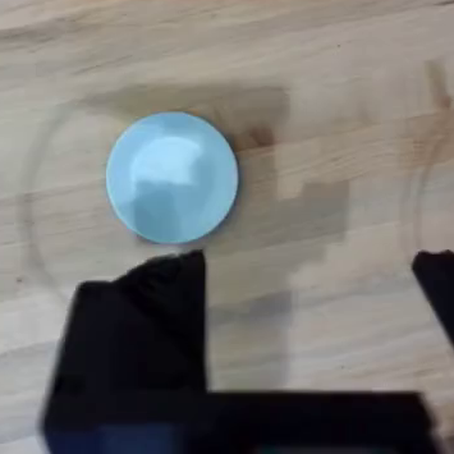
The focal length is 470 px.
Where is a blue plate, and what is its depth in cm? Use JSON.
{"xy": [173, 177], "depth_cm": 41.3}
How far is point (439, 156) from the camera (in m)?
0.427
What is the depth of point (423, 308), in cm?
45.2
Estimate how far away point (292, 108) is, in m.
0.413
